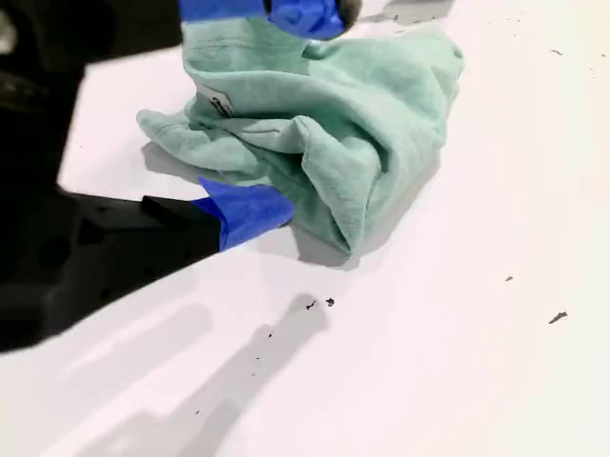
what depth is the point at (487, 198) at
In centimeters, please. Roughly 13.1cm from the viewpoint.
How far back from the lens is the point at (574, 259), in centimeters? 11.0cm, roughly.
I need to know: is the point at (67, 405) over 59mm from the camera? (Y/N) Y
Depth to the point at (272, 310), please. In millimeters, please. The point at (272, 310) sits about 112mm away.
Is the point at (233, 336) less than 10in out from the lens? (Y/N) Y
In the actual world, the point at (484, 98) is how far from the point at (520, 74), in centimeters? Straight line: 2.9cm.
